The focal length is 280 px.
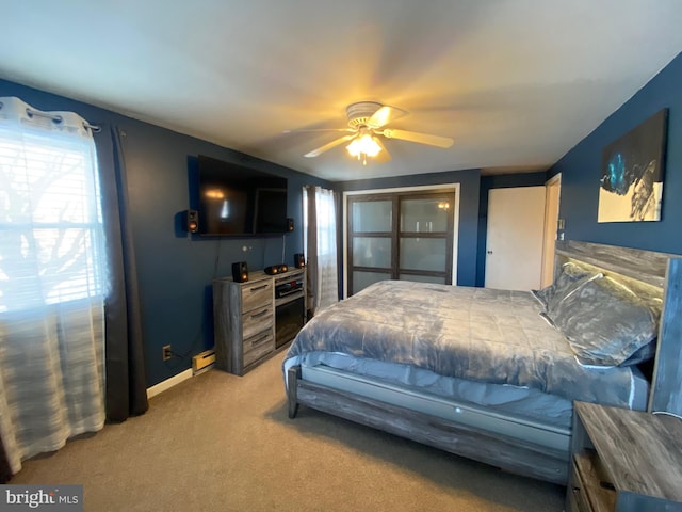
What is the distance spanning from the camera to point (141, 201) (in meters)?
2.28

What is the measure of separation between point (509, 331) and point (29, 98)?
11.0ft

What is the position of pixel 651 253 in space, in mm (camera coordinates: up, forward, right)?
(14, 1482, 1657)

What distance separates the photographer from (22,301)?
1.63 m

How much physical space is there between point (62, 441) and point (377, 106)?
119 inches

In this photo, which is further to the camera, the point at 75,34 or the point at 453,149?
the point at 453,149

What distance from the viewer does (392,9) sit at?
1100mm

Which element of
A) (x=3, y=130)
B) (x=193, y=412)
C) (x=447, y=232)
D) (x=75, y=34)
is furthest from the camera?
(x=447, y=232)

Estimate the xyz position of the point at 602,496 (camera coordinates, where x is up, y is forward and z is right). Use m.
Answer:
(-0.95, 1.10, 1.03)

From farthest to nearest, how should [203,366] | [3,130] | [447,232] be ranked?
[447,232], [203,366], [3,130]

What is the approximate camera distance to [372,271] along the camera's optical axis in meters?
5.05

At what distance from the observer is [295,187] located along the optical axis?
414cm

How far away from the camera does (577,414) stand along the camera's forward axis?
1325 millimetres

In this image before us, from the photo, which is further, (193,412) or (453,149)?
(453,149)

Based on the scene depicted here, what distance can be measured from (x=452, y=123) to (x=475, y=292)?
1.69 meters

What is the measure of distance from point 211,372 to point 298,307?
1.23m

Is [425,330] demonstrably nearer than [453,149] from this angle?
Yes

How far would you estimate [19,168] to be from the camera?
1.60 m

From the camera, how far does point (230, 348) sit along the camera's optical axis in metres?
2.74

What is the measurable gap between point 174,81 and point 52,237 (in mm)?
1242

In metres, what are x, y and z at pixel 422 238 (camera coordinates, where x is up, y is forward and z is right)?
(0.29, 4.63, 1.36)

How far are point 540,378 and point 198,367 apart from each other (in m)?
2.79

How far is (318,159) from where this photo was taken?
3.48 metres
